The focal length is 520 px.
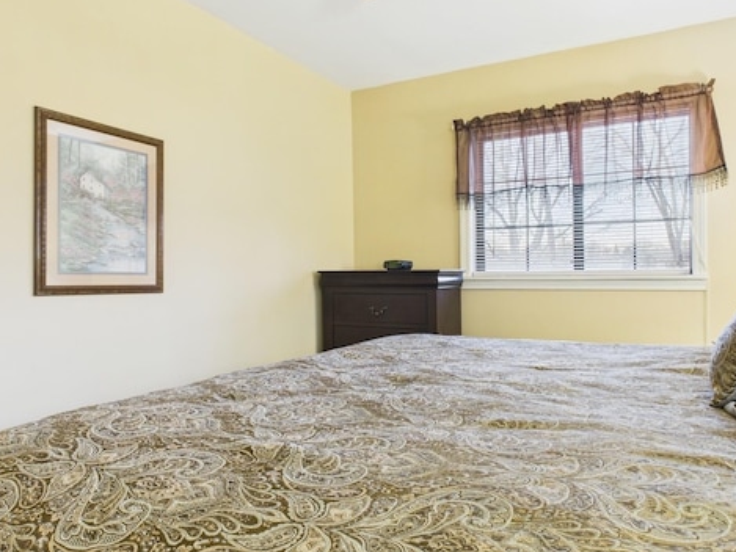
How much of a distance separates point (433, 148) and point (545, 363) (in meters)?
2.52

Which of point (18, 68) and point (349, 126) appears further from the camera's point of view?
point (349, 126)

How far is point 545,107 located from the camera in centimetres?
348

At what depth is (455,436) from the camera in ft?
3.18

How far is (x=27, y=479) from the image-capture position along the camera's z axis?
805 mm

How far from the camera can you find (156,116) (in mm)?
2783

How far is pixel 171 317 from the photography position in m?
2.83

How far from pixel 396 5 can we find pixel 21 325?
244 centimetres

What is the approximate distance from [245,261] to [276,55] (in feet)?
4.65

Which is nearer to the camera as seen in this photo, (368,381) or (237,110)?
(368,381)

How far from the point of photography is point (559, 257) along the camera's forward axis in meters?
3.47

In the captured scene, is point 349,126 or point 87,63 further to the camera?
point 349,126

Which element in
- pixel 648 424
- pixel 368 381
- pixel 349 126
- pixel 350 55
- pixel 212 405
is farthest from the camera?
pixel 349 126

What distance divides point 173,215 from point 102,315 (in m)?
0.64

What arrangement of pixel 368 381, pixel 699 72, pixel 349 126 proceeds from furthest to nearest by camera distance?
1. pixel 349 126
2. pixel 699 72
3. pixel 368 381

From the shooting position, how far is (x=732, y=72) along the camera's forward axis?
2.97 metres

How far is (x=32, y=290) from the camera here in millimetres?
2258

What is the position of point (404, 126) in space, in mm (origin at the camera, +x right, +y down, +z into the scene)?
(289, -1149, 4038)

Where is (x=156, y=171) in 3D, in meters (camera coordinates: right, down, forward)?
(-1.07, -0.53, 2.75)

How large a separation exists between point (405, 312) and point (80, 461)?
2684 millimetres

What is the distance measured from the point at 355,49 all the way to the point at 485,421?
306 centimetres

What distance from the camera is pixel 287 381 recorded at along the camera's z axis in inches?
58.6

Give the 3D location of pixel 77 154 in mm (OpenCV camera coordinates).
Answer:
(-1286, -537, 2429)
